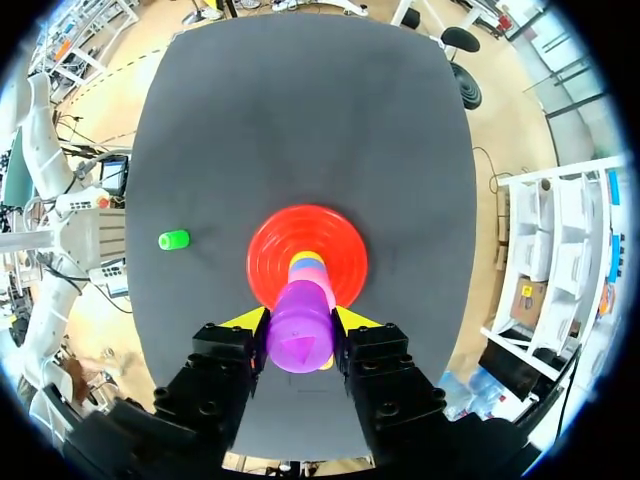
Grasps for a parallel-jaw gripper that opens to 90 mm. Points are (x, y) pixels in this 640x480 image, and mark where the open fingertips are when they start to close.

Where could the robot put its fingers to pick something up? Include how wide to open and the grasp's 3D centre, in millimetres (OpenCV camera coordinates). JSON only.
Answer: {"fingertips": [[175, 224], [178, 255]], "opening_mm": 47, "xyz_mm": [-201, 10, 280]}

